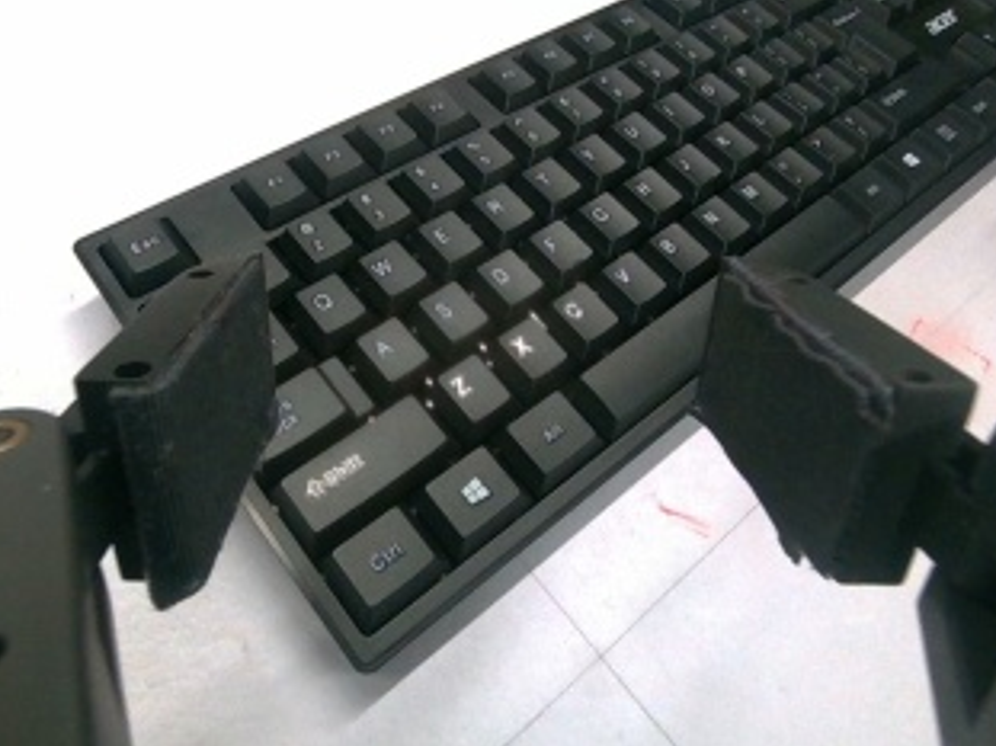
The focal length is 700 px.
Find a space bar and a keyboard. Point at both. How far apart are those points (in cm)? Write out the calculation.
Space bar: at (619, 392), depth ≈ 16.8 cm
Keyboard: at (491, 232), depth ≈ 18.8 cm
Offset in the image plane ≈ 5.2 cm
Depth offset = 18.8 - 16.8 = 2.0 cm
Distance = √(offset in the image plane² + depth offset²) = √(5.2² + 2.0²) = 5.6 cm
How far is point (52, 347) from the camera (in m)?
0.177
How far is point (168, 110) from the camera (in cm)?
22.4
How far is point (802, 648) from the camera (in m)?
0.159
